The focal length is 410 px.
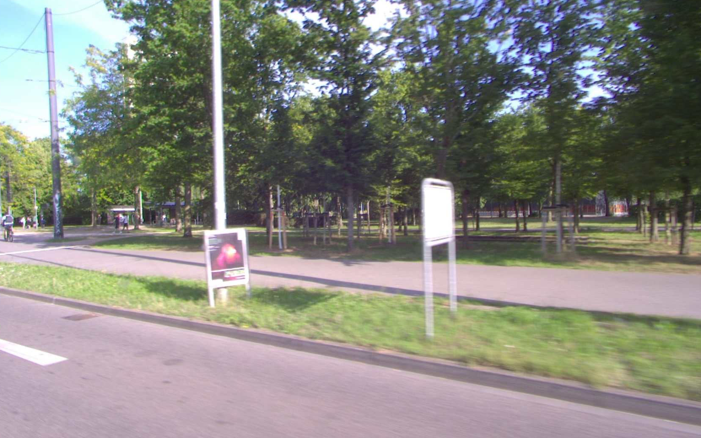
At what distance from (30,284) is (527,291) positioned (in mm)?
10388

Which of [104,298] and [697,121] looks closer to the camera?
[104,298]

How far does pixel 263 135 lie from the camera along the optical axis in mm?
17089

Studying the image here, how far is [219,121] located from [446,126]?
617 cm

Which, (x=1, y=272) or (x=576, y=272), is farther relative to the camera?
(x=1, y=272)

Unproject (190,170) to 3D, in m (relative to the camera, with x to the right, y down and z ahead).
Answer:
(-6.79, -1.97, 17.29)

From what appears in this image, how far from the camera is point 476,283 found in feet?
25.0

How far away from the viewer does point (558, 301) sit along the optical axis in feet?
20.2

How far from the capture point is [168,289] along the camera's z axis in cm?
780

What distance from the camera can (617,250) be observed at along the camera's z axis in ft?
43.9

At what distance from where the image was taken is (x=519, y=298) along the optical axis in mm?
6403

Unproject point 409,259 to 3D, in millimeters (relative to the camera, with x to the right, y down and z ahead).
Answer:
(1591, 1050, 11340)

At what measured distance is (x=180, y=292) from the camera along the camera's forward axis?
25.2 ft

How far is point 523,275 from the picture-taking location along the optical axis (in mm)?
8381

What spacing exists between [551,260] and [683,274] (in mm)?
2468

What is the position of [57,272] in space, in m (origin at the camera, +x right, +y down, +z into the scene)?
(-7.62, 1.34, 10.43)

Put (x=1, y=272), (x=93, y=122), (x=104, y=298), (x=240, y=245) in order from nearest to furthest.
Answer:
1. (x=240, y=245)
2. (x=104, y=298)
3. (x=1, y=272)
4. (x=93, y=122)

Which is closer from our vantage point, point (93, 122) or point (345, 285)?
point (345, 285)

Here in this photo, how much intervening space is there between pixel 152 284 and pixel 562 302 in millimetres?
7504

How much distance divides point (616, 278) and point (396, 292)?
13.4 ft

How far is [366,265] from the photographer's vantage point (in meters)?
10.2

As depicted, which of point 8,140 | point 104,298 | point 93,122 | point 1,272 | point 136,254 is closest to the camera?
point 104,298

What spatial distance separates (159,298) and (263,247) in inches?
373
